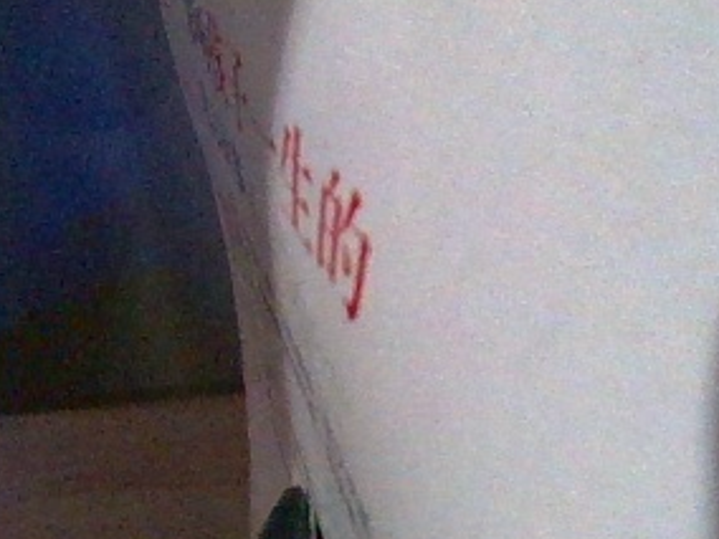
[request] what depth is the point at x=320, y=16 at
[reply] ~7.3 cm
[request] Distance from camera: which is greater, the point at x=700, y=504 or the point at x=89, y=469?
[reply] the point at x=89, y=469
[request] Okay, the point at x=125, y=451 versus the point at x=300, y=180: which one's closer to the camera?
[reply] the point at x=300, y=180
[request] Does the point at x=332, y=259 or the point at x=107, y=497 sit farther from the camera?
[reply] the point at x=107, y=497
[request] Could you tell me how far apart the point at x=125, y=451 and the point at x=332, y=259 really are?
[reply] ~27.4 cm
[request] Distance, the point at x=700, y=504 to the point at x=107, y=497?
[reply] ~28.0 cm
